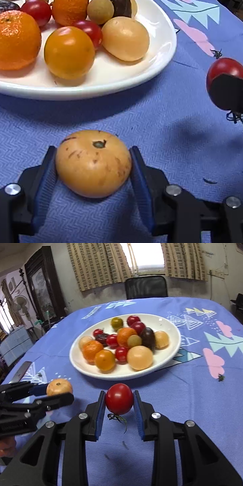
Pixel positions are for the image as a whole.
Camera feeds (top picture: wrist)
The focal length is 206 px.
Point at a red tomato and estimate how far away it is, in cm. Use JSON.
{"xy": [228, 66], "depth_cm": 10.0}
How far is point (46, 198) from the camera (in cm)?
8.6
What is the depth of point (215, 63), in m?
0.107
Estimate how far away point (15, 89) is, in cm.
10.8
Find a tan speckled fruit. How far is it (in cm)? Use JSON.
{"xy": [93, 168], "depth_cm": 9.4}
